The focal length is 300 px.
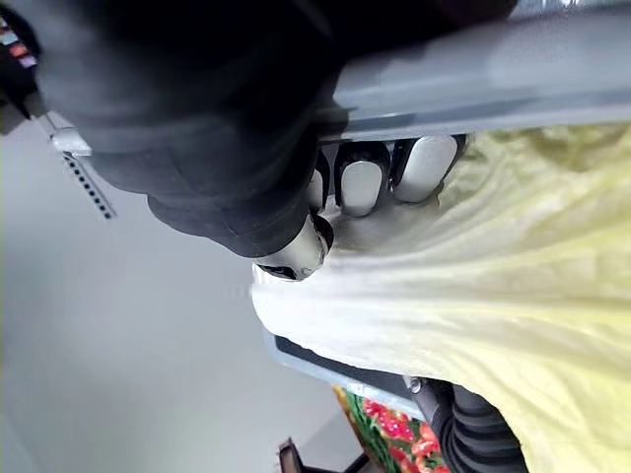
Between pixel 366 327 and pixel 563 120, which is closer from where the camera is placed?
pixel 563 120

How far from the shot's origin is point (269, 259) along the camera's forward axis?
9.5cm

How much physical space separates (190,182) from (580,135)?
11.6 centimetres

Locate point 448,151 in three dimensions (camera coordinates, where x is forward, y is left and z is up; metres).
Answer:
(0.089, -0.042, 0.028)

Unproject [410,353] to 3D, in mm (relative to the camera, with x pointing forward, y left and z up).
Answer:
(121, -42, -44)

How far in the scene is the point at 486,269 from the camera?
0.098 metres

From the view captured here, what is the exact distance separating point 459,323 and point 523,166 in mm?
56

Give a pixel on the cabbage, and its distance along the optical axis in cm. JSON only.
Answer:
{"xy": [474, 297], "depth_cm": 10.0}

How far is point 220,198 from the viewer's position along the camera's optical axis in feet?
0.210

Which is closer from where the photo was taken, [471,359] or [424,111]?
[424,111]

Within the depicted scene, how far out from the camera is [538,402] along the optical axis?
0.097 metres

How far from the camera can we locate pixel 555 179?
0.092m

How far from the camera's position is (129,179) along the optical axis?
61mm

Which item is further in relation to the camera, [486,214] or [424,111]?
[486,214]

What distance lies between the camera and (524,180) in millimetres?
96

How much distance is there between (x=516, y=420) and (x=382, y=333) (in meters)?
0.054

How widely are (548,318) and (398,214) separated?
0.185 ft

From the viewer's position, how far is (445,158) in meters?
0.090
